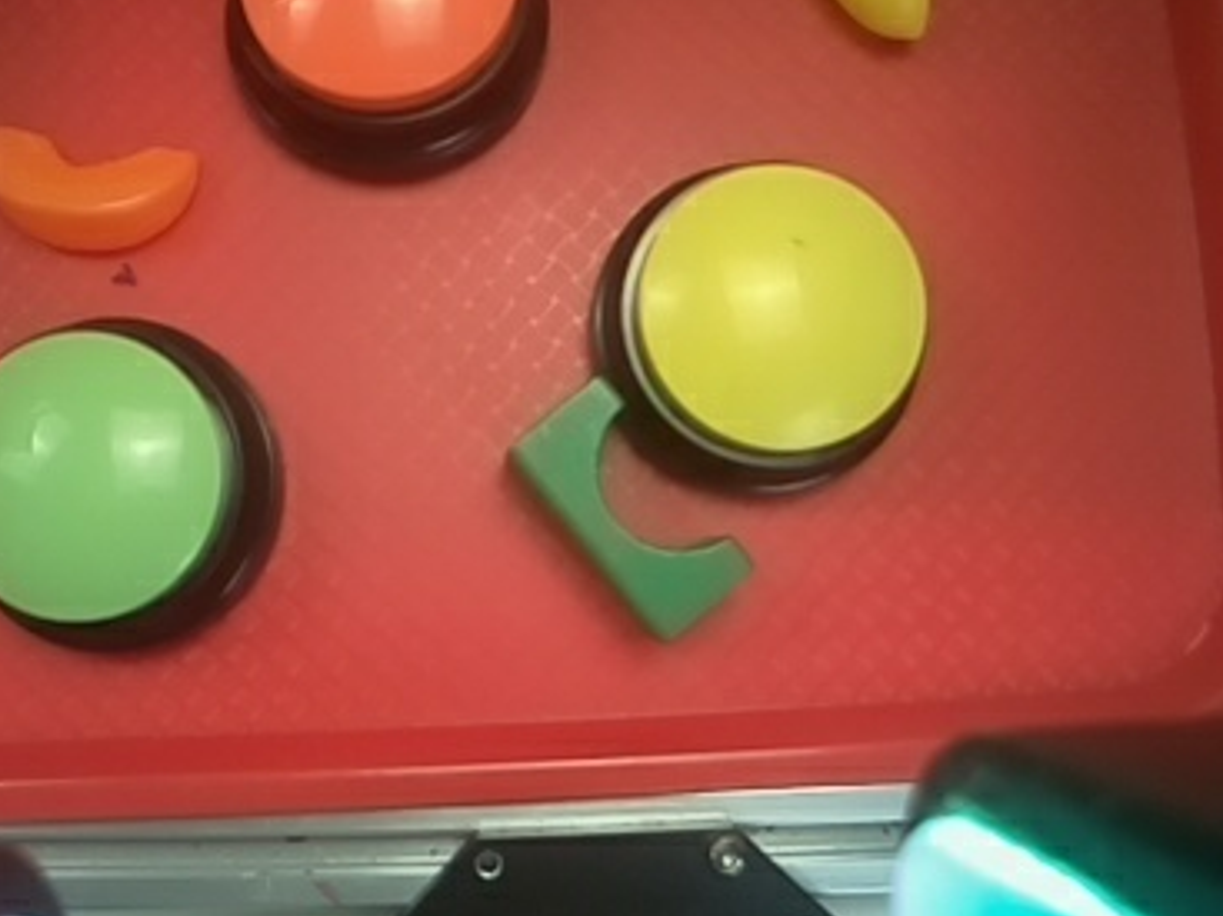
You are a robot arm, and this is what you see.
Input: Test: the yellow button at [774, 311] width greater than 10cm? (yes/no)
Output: no
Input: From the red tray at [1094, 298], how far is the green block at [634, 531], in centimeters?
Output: about 14.8cm
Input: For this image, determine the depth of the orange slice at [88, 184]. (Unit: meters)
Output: about 0.291m
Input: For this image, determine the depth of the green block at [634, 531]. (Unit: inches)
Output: about 11.6in
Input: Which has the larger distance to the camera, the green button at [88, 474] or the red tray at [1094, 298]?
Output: the red tray
